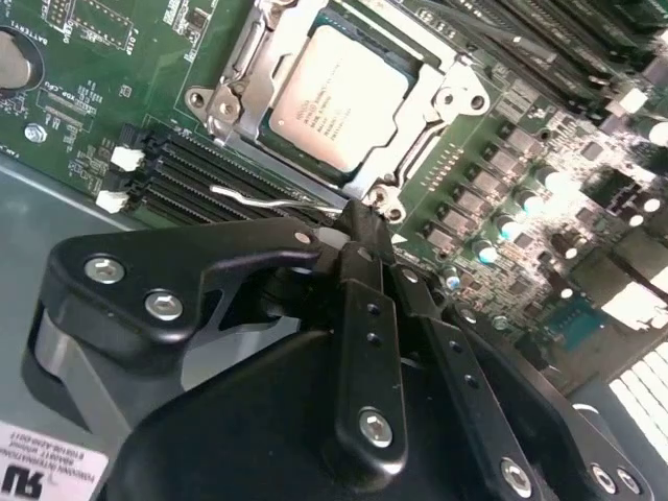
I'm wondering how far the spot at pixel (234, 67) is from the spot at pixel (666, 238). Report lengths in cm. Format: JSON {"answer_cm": 19.2}
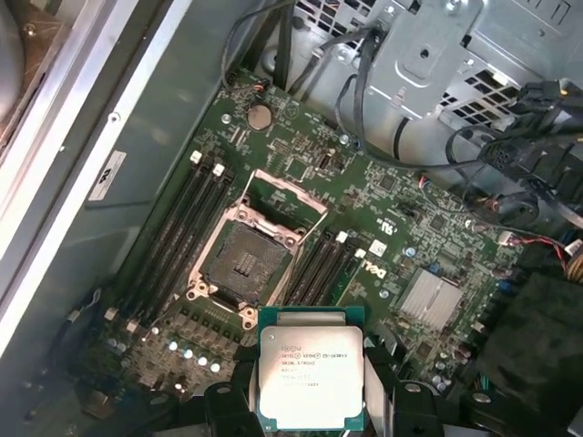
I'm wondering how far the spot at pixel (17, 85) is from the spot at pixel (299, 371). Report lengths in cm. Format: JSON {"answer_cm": 34.5}
